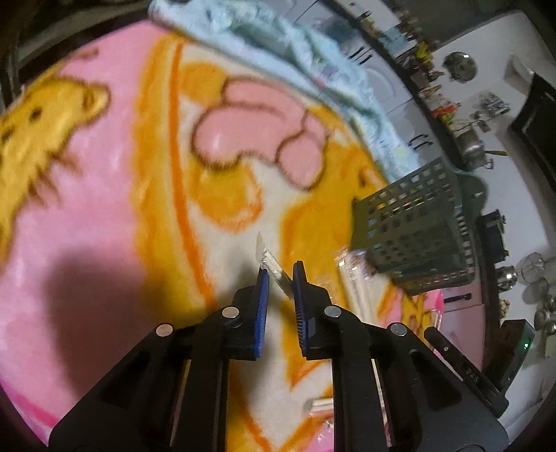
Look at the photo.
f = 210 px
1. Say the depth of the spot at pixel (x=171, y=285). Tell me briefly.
The camera depth at the spot at pixel (x=171, y=285) is 10.5cm.
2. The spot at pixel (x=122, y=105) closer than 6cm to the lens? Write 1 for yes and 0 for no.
0
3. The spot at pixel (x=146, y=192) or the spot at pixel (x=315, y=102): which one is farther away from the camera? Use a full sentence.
Between the spot at pixel (x=146, y=192) and the spot at pixel (x=315, y=102), the more distant from the lens is the spot at pixel (x=315, y=102).
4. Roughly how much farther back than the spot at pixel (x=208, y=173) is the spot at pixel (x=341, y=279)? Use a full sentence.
In this image, the spot at pixel (x=341, y=279) is behind the spot at pixel (x=208, y=173) by roughly 4.6cm.
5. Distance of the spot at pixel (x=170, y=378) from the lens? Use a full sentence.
The spot at pixel (x=170, y=378) appears at a camera distance of 5.1cm.
